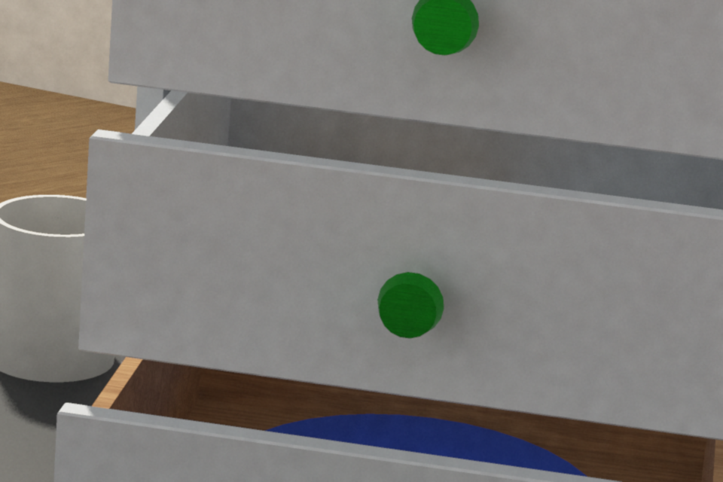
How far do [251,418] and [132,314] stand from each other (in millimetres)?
251

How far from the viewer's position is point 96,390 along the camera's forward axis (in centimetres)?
137.0

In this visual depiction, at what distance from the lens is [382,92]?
3.448 ft

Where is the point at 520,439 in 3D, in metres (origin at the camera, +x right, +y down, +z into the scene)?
(0.082, 0.102, 1.278)

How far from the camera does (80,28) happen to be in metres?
4.96

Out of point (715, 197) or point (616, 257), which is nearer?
point (616, 257)

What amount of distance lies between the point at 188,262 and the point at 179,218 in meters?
0.02

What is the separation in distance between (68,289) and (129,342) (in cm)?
29.1

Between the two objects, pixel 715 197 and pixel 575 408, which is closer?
pixel 575 408

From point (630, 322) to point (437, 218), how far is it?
9.2 cm

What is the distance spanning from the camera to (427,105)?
1.05m

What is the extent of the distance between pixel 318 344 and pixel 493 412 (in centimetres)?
26.3

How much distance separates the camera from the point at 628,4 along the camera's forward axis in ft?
3.36

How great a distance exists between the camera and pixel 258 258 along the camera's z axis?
41.47 inches

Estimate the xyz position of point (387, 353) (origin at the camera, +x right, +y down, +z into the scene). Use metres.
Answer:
(0.011, 0.048, 1.057)

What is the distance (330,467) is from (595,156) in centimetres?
30.9

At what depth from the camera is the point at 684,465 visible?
51.07 inches

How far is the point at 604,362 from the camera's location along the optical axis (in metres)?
1.04

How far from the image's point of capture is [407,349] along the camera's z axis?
3.463 ft

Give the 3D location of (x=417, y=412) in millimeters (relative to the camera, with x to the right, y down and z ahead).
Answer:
(30, 90, 1312)
